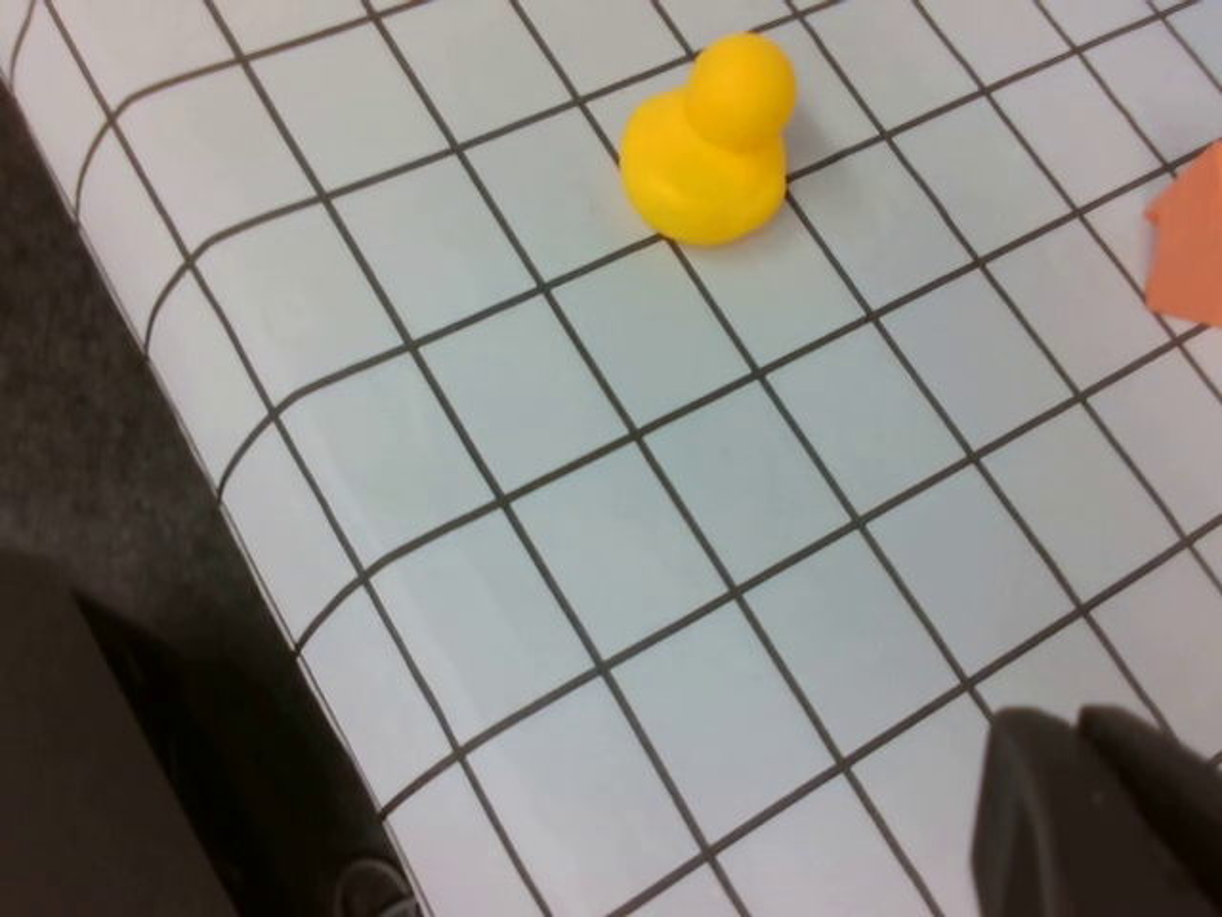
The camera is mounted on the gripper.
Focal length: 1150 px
I need the width of the yellow duck at column 709, row 144. Reply in plain English. The estimated width of the yellow duck at column 709, row 144 is 4.4 cm.
i need the depth for the yellow duck at column 709, row 144
Reply in plain English. The range from the camera to the yellow duck at column 709, row 144 is 30.6 cm.
